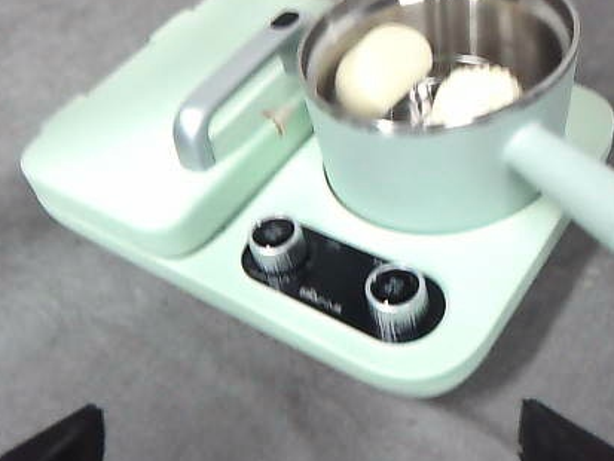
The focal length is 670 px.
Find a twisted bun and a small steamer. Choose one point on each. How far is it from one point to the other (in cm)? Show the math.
Twisted bun: at (473, 94), depth ≈ 37.1 cm
Small steamer: at (440, 164), depth ≈ 35.5 cm
Difference in the image plane ≈ 4.6 cm
Depth difference = 37.1 - 35.5 = 1.6 cm
Straight-line distance = sqrt(difference in the image plane^2 + depth difference^2) = sqrt(4.6^2 + 1.6^2) = 4.9 cm
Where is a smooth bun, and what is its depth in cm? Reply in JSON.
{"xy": [385, 69], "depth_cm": 40.9}
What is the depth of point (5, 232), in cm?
56.6
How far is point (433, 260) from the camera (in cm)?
38.9
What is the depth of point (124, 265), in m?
0.514
